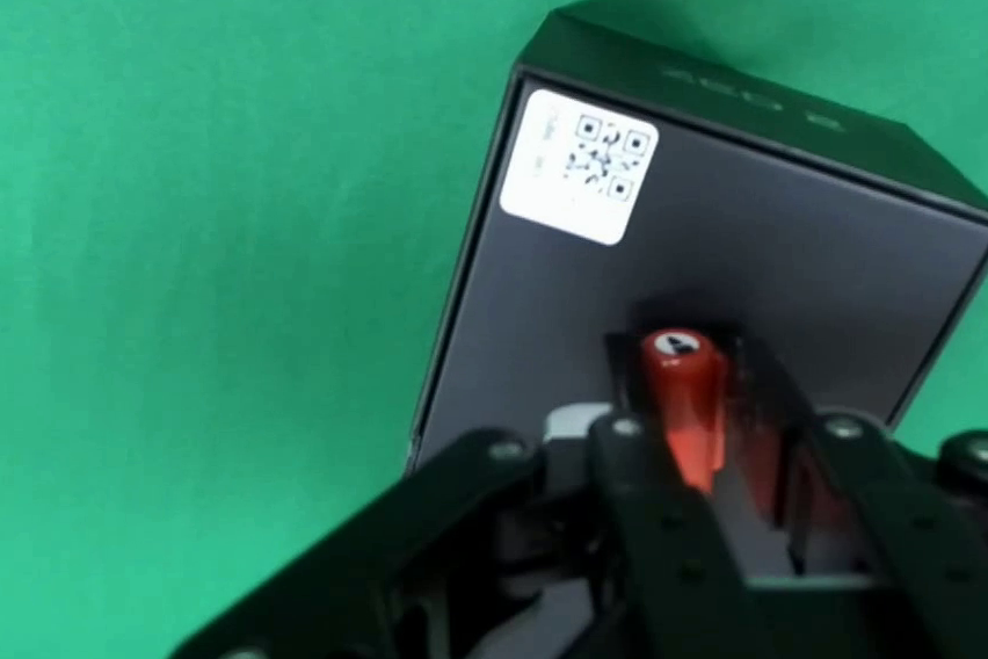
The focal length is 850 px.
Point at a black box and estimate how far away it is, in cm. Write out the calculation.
Position in the image: (732, 201)
Edges: (466, 234), (928, 369)
Apparent size = √((928 − 466)² + (369 − 234)²) = 481 px
Actual size ≈ 9.9 cm
Depth = focal length × actual size / apparent size = 850 × 9.9 / 481 = 17.5 cm
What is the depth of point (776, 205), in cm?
16.4
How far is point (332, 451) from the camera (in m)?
0.296
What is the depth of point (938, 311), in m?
0.169
